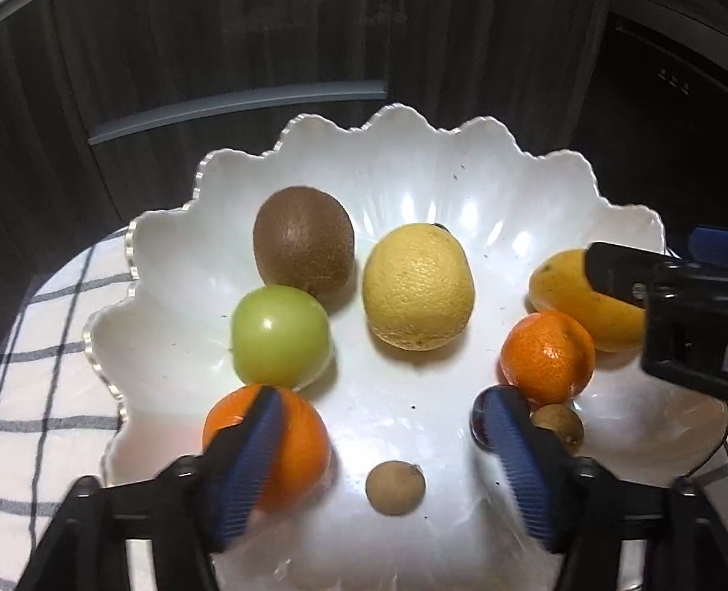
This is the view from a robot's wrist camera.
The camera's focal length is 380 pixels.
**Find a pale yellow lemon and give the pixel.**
(x=418, y=288)

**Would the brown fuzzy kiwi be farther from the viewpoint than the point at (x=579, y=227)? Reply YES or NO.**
NO

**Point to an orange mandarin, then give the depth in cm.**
(x=547, y=358), 15.0 centimeters

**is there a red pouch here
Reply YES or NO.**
NO

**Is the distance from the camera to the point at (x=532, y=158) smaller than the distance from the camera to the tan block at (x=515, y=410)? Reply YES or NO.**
not in view

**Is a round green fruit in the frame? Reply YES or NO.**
YES

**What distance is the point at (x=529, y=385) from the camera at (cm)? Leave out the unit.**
15.5

